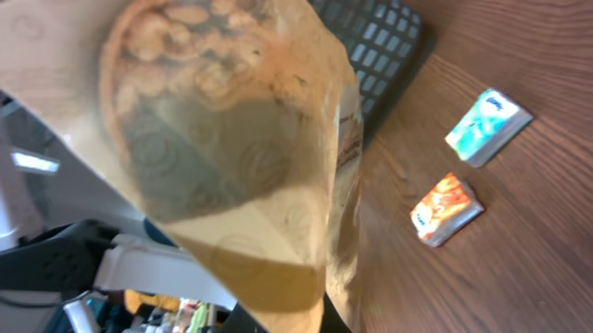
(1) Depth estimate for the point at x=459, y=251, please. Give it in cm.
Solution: 33.4 cm.
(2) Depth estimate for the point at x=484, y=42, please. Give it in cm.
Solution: 40.1 cm.
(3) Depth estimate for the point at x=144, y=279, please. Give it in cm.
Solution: 36.8 cm.
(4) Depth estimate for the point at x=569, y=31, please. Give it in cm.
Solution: 30.2 cm.
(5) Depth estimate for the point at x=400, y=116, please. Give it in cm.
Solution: 52.3 cm.
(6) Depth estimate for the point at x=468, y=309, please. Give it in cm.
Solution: 30.3 cm.
